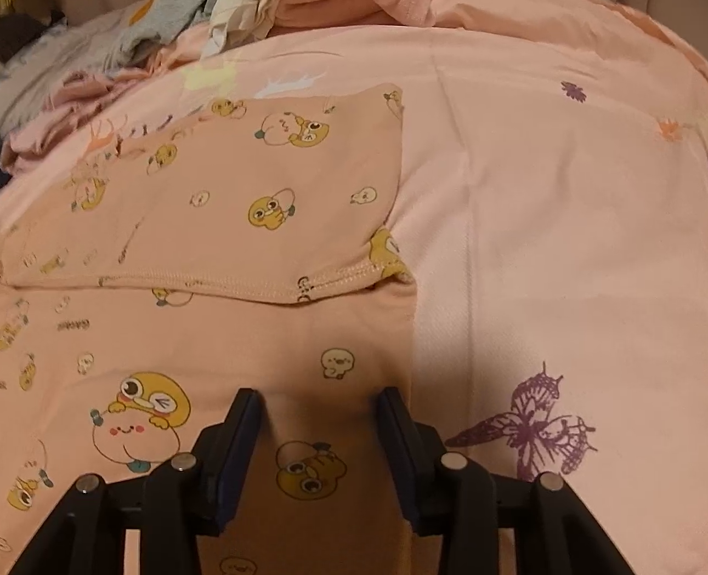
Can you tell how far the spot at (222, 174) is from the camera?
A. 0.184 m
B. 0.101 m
A

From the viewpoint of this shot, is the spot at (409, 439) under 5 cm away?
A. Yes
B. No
B

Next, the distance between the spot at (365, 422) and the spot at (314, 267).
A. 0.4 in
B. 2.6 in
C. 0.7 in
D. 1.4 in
B

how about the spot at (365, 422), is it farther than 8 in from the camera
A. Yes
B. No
B

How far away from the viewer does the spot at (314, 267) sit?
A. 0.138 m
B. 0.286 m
A

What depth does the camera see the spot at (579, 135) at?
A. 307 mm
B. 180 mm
B

